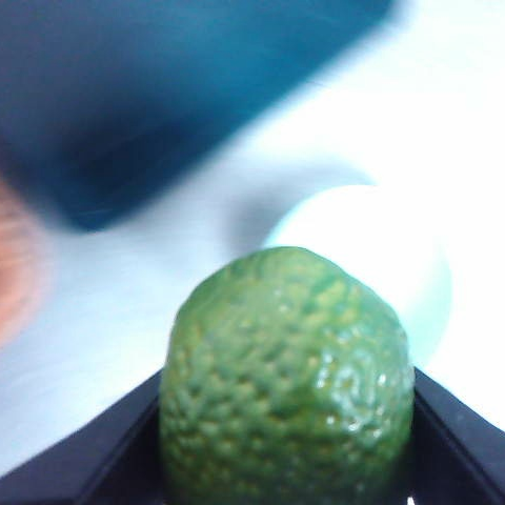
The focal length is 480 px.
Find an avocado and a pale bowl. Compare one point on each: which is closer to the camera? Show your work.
Avocado: pixel (286, 382), depth ≈ 7.4 cm
Pale bowl: pixel (386, 254), depth ≈ 32.7 cm
Depths: 7.4 < 32.7
Closer: avocado
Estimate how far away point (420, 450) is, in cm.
9.7
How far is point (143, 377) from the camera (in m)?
0.286
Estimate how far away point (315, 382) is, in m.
0.074
